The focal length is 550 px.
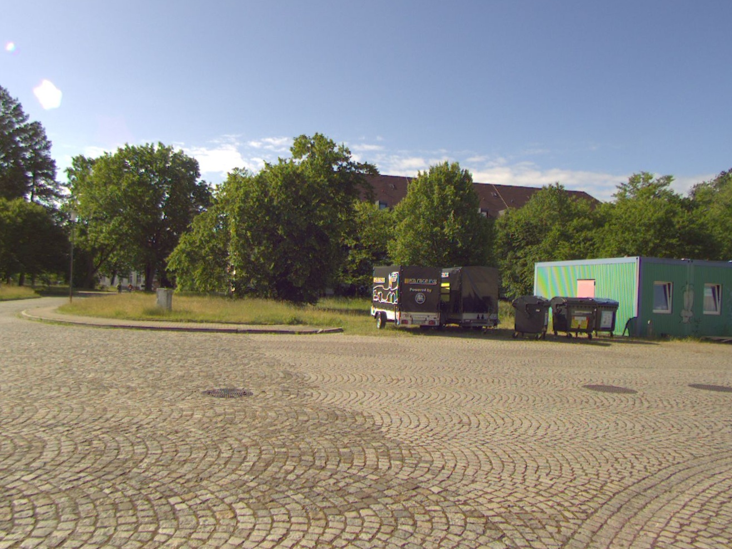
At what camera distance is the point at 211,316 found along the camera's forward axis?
2026 centimetres

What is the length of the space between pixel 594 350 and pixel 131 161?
2318 inches

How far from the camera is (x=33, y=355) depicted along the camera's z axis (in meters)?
9.68

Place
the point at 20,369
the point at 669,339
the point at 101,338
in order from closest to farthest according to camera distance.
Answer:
the point at 20,369
the point at 101,338
the point at 669,339

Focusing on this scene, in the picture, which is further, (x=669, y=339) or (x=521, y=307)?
(x=669, y=339)

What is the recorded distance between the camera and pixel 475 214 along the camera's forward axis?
47778 millimetres

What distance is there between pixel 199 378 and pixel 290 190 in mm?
34762

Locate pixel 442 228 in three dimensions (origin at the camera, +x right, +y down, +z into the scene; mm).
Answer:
(6085, -3555, 45525)

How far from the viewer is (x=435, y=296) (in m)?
19.9

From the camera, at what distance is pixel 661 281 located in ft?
75.4

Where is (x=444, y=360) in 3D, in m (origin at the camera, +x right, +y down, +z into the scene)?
(1.66, 1.77, 11.96)

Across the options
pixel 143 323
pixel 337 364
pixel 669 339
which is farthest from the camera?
pixel 669 339

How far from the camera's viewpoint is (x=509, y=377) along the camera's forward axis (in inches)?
394

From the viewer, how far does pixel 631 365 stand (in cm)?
1307

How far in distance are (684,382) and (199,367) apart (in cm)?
860

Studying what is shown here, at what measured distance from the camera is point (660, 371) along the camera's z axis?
11839mm

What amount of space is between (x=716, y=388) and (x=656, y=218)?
4265cm

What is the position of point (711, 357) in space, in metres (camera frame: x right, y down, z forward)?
(9.27, 2.17, 15.90)

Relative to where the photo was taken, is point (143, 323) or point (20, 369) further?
point (143, 323)

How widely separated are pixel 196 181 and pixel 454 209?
35.7 meters

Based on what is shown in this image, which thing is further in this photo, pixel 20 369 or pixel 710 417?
pixel 20 369

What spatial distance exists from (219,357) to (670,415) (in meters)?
7.58

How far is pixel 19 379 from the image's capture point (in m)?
7.34
